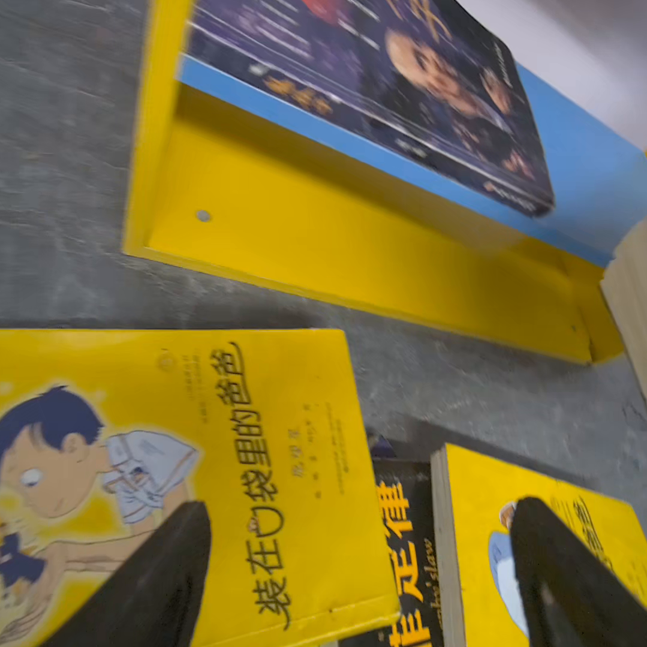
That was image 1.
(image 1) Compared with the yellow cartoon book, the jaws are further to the left in the image.
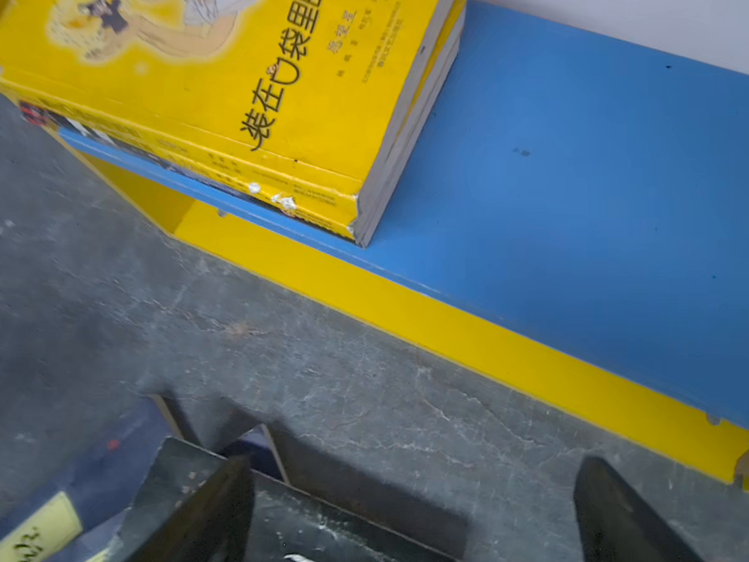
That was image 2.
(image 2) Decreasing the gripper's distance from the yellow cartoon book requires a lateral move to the left.
